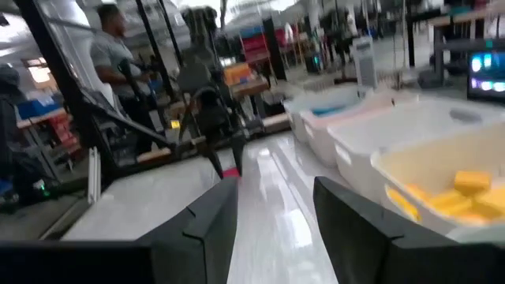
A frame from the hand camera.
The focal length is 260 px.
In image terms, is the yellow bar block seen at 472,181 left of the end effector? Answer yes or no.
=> no
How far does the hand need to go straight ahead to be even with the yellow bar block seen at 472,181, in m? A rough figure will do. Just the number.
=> 0.16
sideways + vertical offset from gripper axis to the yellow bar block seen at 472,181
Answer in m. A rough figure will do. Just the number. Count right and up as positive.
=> [0.24, -0.09]
